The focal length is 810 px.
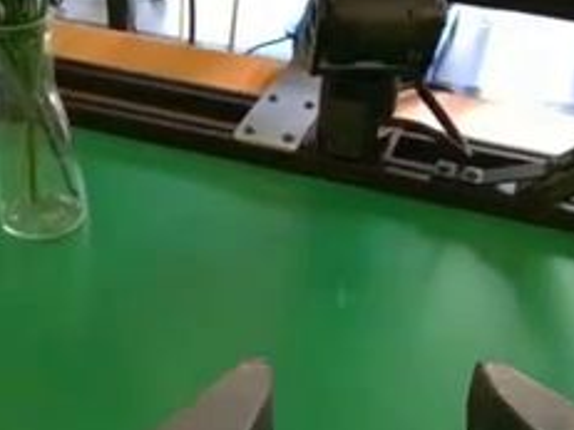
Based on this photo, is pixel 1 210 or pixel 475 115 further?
pixel 475 115

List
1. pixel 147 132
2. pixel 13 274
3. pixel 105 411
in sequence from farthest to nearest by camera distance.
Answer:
pixel 147 132 → pixel 13 274 → pixel 105 411

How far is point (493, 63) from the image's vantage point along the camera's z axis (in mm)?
2817

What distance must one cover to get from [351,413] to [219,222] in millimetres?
188

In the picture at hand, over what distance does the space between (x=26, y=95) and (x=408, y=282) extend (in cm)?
26.5

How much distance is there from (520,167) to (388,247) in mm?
120

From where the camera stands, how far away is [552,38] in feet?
9.978

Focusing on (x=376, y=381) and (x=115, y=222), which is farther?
(x=115, y=222)

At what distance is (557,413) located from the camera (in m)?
0.088

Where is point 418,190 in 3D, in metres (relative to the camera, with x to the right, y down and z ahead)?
(0.097, -0.018, 0.601)

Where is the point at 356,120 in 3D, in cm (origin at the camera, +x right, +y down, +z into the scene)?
(5.0, -6.7, 58.9)

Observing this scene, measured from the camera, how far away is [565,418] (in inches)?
3.38

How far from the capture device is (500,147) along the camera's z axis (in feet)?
2.077

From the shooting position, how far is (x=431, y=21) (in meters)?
0.512

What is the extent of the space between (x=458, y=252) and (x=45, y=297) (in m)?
0.274

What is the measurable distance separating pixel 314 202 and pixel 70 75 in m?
0.260

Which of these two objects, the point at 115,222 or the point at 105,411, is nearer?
the point at 105,411

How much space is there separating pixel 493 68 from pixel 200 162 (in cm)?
235.0

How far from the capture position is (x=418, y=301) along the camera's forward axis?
1.673 feet

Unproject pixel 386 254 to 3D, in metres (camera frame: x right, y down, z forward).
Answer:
(0.067, 0.028, 0.547)

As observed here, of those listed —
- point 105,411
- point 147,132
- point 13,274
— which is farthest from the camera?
point 147,132

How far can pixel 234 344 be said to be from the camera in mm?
468

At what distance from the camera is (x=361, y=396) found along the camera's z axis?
44.1 centimetres
